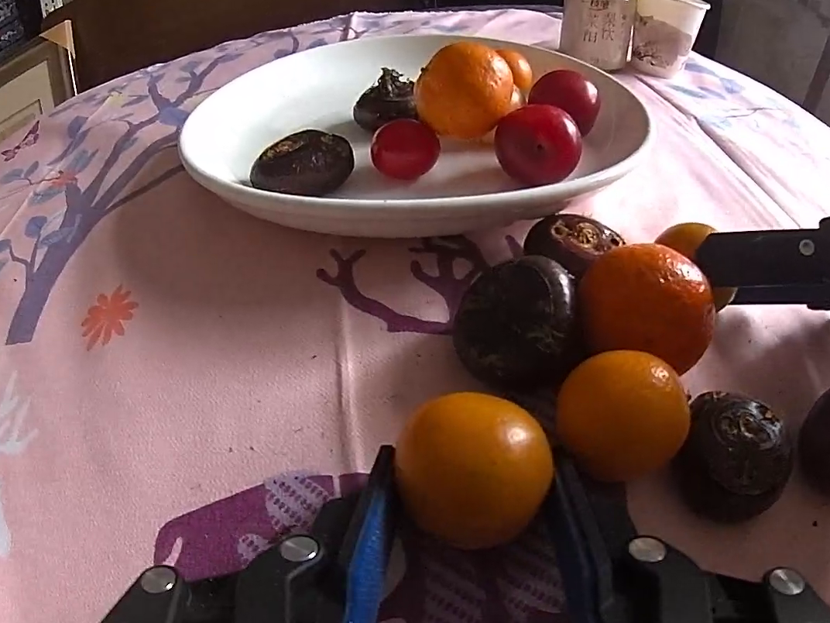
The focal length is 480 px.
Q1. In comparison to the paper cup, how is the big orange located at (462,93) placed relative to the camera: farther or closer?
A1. closer

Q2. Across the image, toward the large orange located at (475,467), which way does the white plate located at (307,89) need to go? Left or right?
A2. right

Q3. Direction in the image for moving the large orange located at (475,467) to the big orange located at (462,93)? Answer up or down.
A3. up

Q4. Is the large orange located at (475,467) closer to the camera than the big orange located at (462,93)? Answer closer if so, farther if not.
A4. closer

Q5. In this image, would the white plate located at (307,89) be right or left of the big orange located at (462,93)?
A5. left

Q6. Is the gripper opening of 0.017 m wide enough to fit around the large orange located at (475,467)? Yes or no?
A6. No

